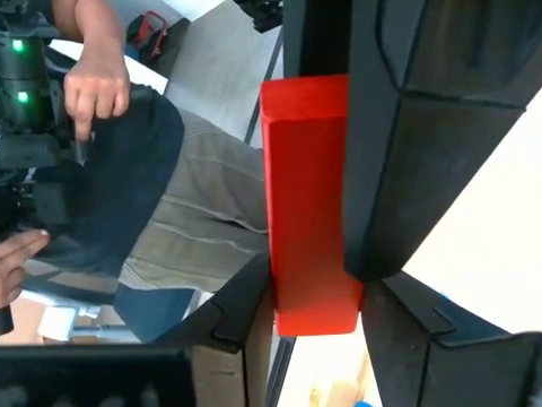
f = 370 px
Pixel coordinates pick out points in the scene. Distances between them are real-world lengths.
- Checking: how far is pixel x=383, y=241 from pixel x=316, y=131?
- about 2.5 centimetres
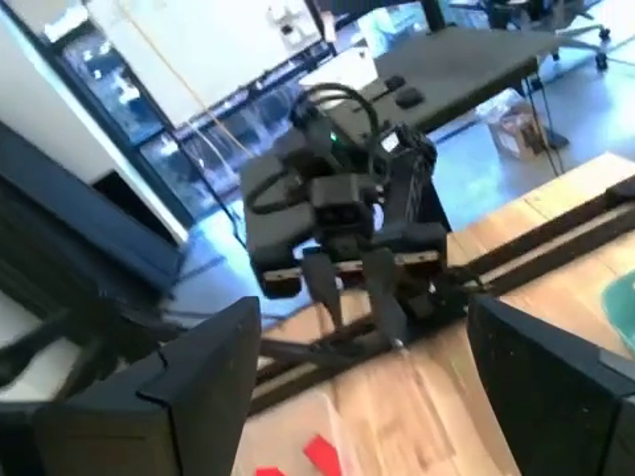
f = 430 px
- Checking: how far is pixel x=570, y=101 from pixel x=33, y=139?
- about 367.2 centimetres
